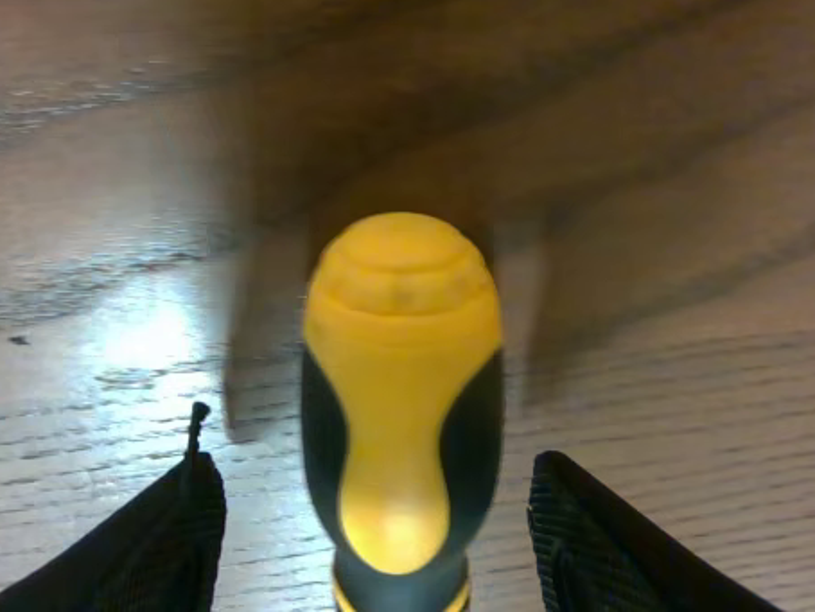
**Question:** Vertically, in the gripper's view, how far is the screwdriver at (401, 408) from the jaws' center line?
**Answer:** Up: 1.2 inches.

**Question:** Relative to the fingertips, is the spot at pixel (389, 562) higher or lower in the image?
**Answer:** Lower.

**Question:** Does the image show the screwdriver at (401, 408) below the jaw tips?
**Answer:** No.

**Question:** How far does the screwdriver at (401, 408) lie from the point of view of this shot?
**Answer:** Roughly 2.7 inches.

